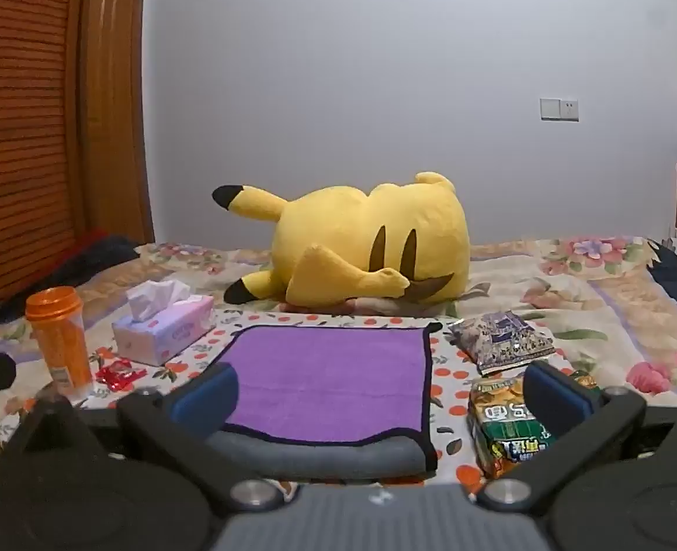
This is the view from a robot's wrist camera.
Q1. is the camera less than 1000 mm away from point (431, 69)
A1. no

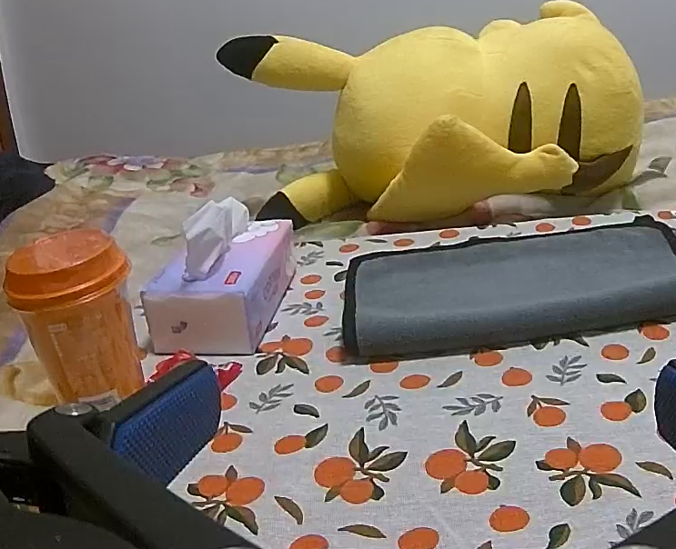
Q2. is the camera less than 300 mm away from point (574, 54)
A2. no

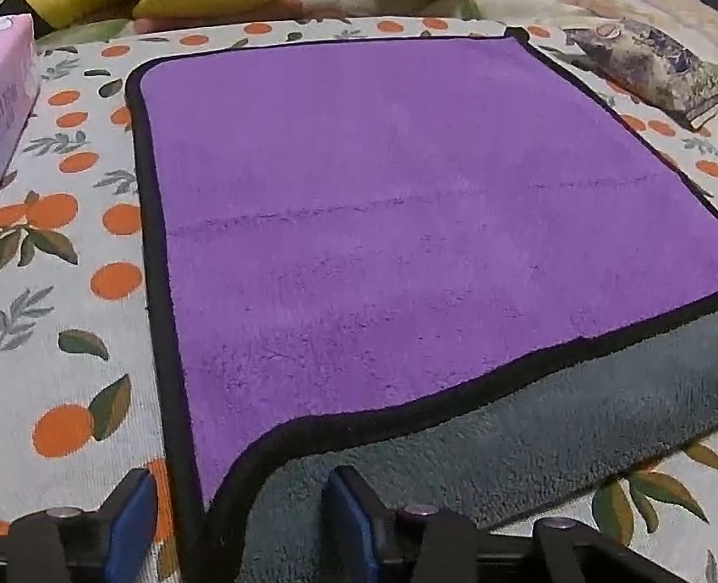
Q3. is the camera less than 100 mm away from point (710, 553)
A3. no

